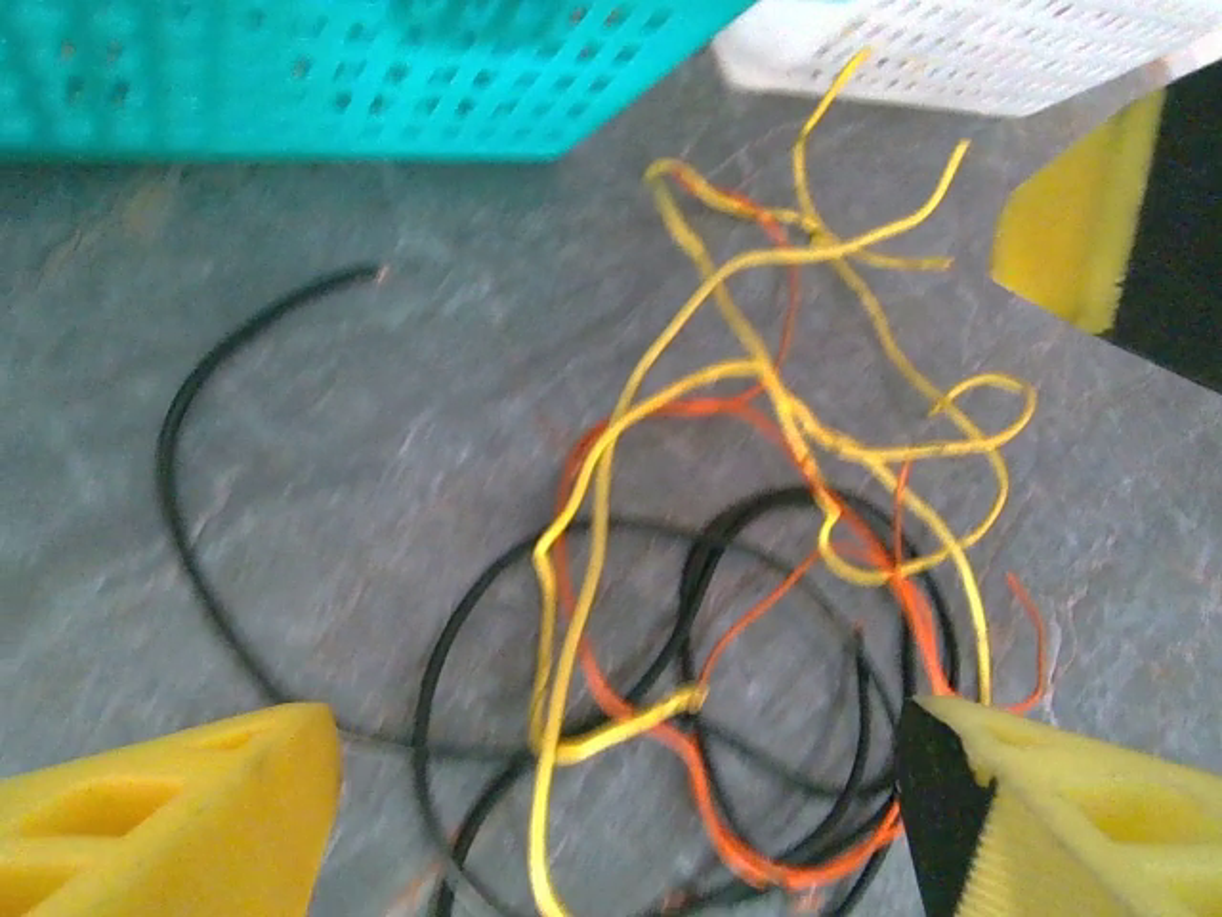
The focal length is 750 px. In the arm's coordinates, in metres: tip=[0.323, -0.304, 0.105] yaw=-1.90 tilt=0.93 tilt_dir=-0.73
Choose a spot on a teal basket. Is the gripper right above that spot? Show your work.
Teal basket: pixel (104, 77)
Where the gripper would land: (434, 749)
Error right in the picture ≈ -0.084 m
Error up in the picture ≈ 0.120 m
Picture right, in the arm's axes = (cos(yaw), sin(yaw)) = (cos(-1.90), sin(-1.90)) = (-0.323, -0.946)
Picture up, in the arm's axes = (-sin(yaw), cos(yaw)) = (0.946, -0.323)
Move = error right * picture right + error up * picture up = -0.084 * (-0.323, -0.946) + 0.120 * (0.946, -0.323) = (0.141, 0.041) m
Goal = tip + move = (0.323, -0.304) + (0.141, 0.041) = (0.464, -0.263) m
Length of the move = sqrt(0.141^2 + 0.041^2) = 0.147 m
Lined up (within 0.02 m)? 0.147 >= 0.02, so no
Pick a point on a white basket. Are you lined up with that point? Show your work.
White basket: pixel (969, 56)
Where the gripper would land: (434, 749)
Error right in the picture ≈ 0.171 m
Error up in the picture ≈ 0.244 m
Picture right, in the arm's axes = (cos(yaw), sin(yaw)) = (cos(-1.90), sin(-1.90)) = (-0.323, -0.946)
Picture up, in the arm's axes = (-sin(yaw), cos(yaw)) = (0.946, -0.323)
Move = error right * picture right + error up * picture up = 0.171 * (-0.323, -0.946) + 0.244 * (0.946, -0.323) = (0.176, -0.241) m
Goal = tip + move = (0.323, -0.304) + (0.176, -0.241) = (0.499, -0.545) m
Length of the move = sqrt(0.176^2 + (-0.241)^2) = 0.298 m
Lined up (within 0.02 m)? 0.298 >= 0.02, so no
